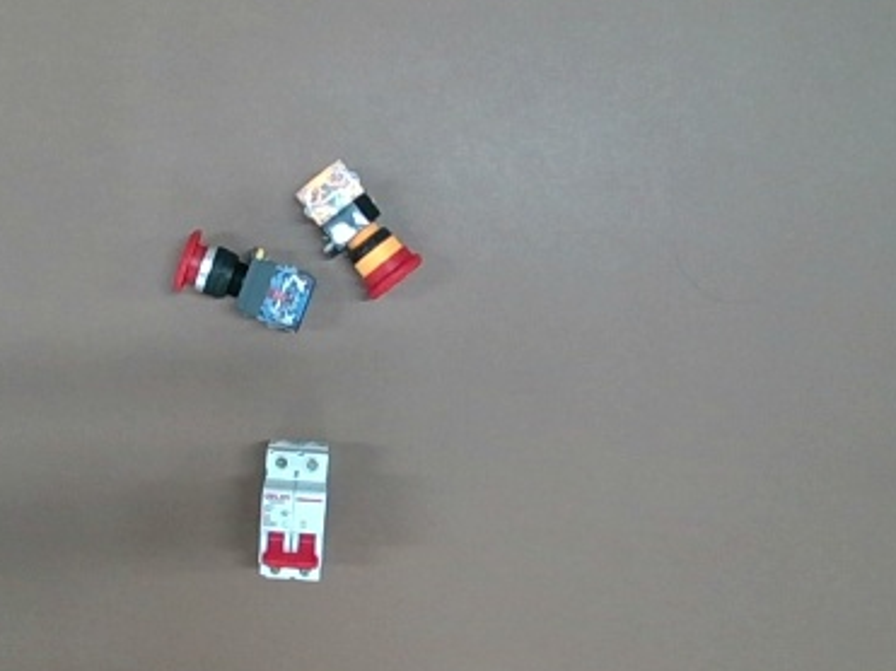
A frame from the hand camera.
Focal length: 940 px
Input: Width across the white breaker located at 291,551, please. No need to be exact. Spell it out.
Output: Thirty-five millimetres.
Input: How long is the white breaker located at 291,551 physically? No need to be exact. Spell it out.
Output: Seventy-seven millimetres.
Input: Depth to the white breaker located at 291,551, please. No need to be exact. Spell it out.
Output: Five hundred twenty millimetres.
